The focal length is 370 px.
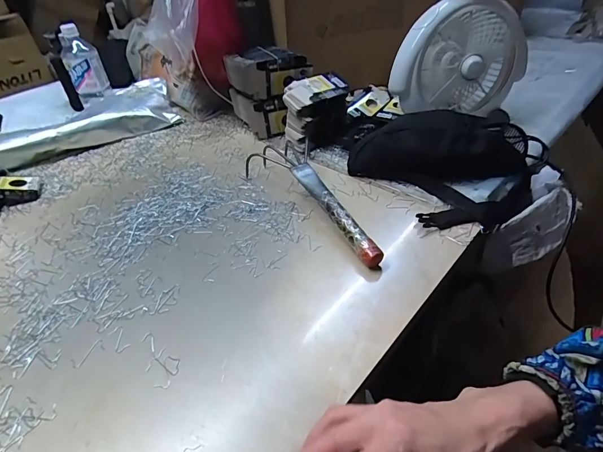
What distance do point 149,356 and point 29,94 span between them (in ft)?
3.081

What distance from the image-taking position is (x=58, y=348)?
1.350 ft

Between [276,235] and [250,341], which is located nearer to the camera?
[250,341]

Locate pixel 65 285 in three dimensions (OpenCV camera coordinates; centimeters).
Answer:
(-30.9, 7.7, 48.1)

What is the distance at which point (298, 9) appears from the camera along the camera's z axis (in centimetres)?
76.5

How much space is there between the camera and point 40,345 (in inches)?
16.30

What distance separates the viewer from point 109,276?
490mm

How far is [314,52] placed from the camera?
873 millimetres

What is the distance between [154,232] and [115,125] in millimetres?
351

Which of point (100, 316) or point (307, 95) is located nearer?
point (100, 316)

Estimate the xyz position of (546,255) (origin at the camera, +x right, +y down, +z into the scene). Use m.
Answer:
(0.388, 0.046, 0.581)

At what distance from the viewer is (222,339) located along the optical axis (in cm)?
40.8

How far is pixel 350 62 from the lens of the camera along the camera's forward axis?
88.7cm

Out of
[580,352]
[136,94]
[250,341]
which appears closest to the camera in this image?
[580,352]

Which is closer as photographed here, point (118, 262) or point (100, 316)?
point (100, 316)

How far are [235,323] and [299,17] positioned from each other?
66.7 centimetres

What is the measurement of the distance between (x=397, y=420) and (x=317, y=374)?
117 mm

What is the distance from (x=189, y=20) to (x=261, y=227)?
0.431 metres

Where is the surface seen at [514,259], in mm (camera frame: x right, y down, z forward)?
(335, 52, 576)

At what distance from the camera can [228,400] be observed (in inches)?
13.99

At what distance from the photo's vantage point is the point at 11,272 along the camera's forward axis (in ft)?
1.659

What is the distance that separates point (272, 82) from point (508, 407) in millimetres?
640

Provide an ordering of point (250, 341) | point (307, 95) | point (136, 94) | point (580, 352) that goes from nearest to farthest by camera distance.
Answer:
point (580, 352) → point (250, 341) → point (307, 95) → point (136, 94)
